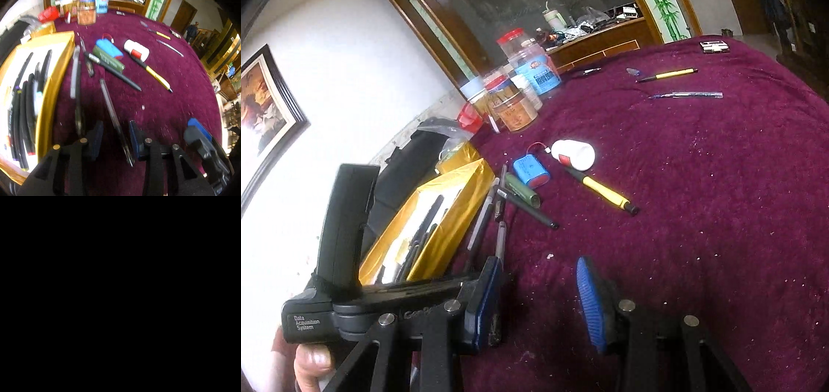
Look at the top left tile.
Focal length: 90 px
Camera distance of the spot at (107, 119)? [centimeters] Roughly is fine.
around 14 centimeters
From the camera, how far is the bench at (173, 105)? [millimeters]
around 167 millimeters
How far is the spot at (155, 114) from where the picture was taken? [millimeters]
around 152 millimeters
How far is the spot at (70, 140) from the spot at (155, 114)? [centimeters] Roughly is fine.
around 14 centimeters
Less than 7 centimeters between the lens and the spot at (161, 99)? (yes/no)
no
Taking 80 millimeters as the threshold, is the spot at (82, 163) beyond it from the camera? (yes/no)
no
